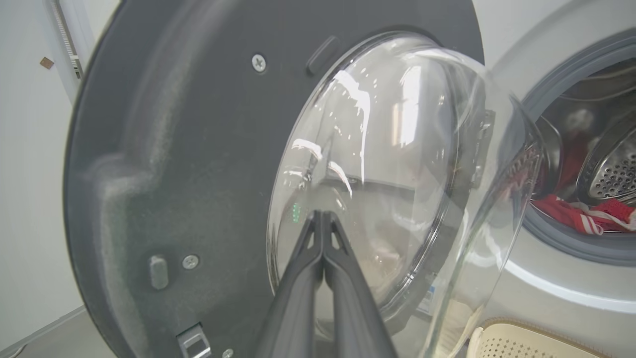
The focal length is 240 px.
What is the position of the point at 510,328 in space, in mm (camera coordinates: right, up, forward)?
(373, -270, 455)

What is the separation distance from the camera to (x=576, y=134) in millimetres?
349

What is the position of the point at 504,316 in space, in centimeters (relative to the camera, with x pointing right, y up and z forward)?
(36.4, -24.9, 46.0)

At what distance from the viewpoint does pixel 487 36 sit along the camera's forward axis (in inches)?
13.40

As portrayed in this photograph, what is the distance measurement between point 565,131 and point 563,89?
0.216 ft

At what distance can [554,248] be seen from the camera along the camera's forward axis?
1.295 ft

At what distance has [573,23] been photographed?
0.279m

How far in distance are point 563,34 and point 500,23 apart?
0.078 m

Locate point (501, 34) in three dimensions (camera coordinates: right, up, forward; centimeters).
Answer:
(26.0, 22.3, 33.1)

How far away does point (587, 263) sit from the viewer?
14.59 inches

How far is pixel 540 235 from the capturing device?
0.402 metres

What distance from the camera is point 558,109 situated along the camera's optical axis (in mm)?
336

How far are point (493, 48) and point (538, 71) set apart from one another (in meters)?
0.071

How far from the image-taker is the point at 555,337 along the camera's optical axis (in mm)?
418

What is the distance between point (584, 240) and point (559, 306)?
4.87 inches

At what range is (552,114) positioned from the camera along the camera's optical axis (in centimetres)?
34.2
